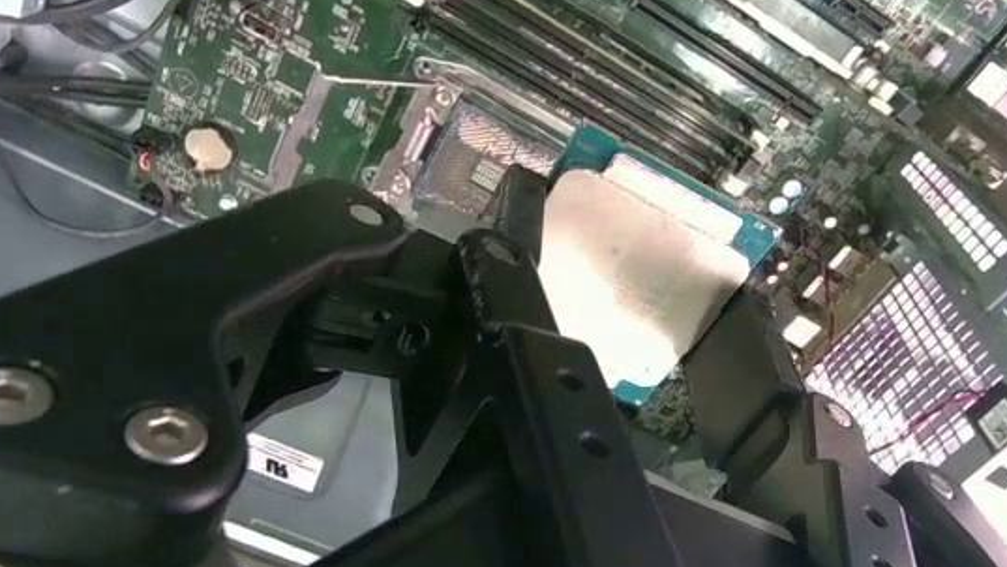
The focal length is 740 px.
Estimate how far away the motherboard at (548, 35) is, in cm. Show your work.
True span: about 33.4 cm
Edges: (169, 35), (1000, 35)
Apparent span = 1000 - 169 = 831 px
Distance = focal length * true span / apparent span = 740 * 33.4 / 831 = 29.7 cm
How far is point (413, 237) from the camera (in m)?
0.114
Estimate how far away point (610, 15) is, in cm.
29.2
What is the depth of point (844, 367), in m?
0.320
